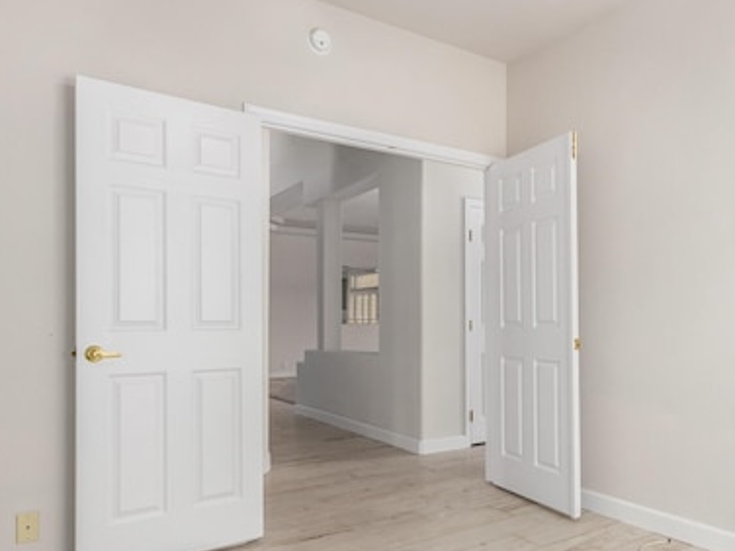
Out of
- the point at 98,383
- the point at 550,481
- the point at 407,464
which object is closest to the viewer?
the point at 98,383

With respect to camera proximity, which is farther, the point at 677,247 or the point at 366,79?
the point at 366,79

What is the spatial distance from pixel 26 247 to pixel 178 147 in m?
0.73

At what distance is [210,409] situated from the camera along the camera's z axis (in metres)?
2.77

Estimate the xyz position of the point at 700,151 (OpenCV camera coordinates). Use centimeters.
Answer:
(159, -59, 263)

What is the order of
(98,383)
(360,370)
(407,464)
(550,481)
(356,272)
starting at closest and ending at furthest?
1. (98,383)
2. (550,481)
3. (407,464)
4. (360,370)
5. (356,272)

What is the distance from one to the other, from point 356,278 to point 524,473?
6.85 meters

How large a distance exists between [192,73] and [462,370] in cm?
308

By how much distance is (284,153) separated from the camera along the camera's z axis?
7.04 meters

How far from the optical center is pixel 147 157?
8.91 feet

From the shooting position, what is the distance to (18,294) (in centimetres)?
255

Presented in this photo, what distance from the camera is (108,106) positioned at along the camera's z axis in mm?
2646

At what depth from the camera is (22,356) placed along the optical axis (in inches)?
99.9

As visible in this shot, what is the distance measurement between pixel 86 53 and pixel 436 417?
3390 mm

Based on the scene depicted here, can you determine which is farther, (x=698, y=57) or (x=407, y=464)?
(x=407, y=464)

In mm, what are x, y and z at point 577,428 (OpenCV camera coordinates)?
(1116, 813, 2923)

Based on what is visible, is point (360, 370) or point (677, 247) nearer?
point (677, 247)

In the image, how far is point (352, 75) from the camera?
3.38 metres

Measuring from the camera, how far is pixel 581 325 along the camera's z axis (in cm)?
325

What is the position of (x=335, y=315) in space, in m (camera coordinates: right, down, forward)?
(-0.32, 0.45, 6.49)

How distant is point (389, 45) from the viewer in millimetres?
3517

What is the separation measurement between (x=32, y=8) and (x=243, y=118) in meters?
0.89

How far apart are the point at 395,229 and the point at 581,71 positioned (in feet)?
7.46
